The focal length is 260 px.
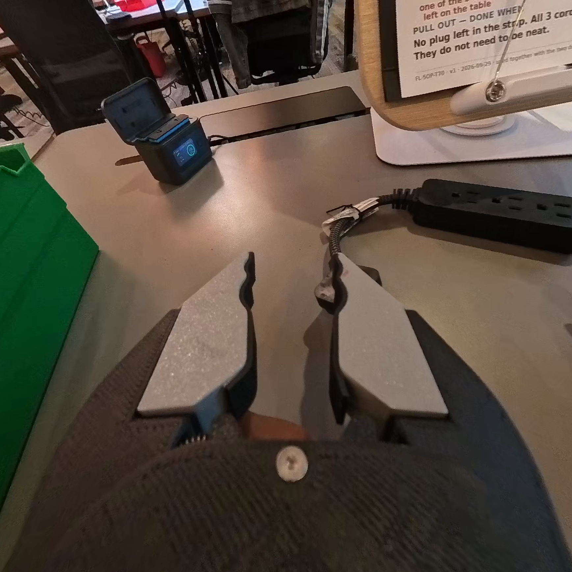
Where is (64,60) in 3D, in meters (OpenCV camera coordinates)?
(-1.206, -1.241, 1.449)

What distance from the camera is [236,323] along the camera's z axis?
0.289ft

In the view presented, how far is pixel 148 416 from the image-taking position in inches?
2.52

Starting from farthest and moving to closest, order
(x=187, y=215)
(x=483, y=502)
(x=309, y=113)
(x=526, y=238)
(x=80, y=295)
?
(x=309, y=113) > (x=187, y=215) > (x=80, y=295) > (x=526, y=238) > (x=483, y=502)

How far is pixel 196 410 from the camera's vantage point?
0.211 ft

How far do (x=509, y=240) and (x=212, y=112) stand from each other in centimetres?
46.6

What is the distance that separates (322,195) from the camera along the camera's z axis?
27.3cm

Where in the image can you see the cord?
[334,236]

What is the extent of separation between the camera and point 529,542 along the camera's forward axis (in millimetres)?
44

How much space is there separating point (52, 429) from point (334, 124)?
42.5 cm

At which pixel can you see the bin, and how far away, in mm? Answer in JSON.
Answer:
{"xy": [23, 253], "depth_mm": 191}

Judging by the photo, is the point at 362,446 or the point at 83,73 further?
the point at 83,73

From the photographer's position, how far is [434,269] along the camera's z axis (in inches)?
7.93

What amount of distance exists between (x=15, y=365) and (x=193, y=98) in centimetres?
203.5

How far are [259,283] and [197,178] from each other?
195 millimetres

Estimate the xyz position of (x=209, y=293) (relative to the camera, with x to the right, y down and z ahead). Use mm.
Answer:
(-29, 2, 102)

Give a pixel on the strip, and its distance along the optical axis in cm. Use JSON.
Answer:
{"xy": [505, 214], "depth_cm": 18.9}

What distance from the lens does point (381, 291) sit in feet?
0.332

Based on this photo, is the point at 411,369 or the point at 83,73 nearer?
the point at 411,369

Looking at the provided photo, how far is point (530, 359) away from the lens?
6.11 inches
